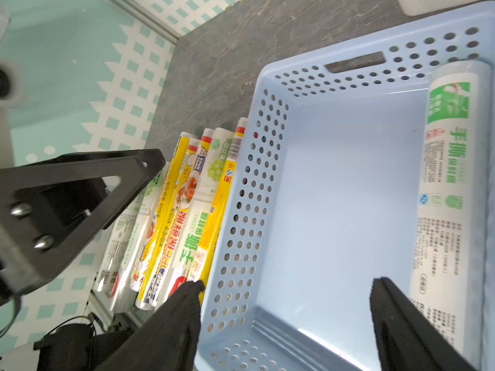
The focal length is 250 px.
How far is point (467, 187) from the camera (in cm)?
18.7
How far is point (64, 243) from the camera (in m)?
0.15
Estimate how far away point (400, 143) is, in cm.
27.4
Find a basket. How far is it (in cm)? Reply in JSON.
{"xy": [321, 219], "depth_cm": 31.0}
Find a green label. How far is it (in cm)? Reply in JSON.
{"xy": [447, 105], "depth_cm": 21.2}
